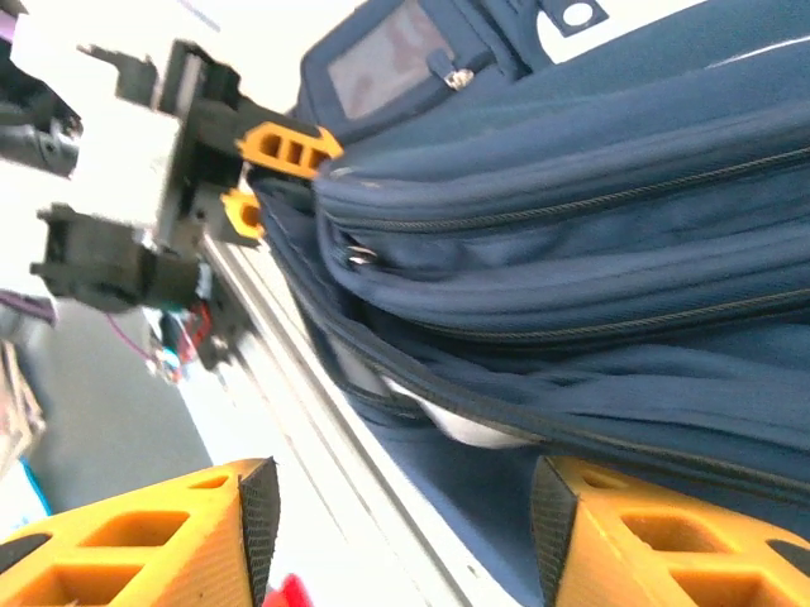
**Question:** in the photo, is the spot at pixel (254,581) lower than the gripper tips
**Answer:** Yes.

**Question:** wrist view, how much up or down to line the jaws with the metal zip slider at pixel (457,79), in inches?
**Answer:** Looks like 2.5 in up.

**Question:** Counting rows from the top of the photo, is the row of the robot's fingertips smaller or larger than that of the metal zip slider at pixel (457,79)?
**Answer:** The row number is larger for the robot's fingertips.

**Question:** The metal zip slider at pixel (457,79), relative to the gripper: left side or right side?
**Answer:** Right, judging by the image.

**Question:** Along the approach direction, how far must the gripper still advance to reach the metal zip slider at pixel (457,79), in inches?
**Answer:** I'd say 10.5 in.

